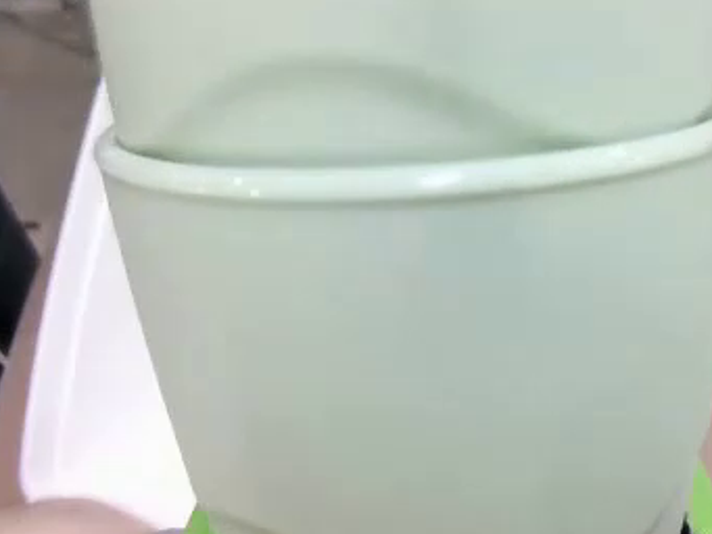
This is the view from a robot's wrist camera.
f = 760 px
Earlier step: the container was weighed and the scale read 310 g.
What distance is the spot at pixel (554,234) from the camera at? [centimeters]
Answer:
5.9 cm
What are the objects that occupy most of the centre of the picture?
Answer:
Nested cups
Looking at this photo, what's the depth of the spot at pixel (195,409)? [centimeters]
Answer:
7.9 cm
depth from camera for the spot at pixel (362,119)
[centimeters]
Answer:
5.8 cm
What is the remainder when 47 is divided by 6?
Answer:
Five
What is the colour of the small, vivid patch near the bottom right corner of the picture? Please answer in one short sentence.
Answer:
The patch is bright green.
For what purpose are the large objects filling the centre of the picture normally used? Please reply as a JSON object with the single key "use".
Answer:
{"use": "holding drinks"}
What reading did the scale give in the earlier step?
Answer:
310 g
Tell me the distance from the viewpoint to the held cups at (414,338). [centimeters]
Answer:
6.3 cm
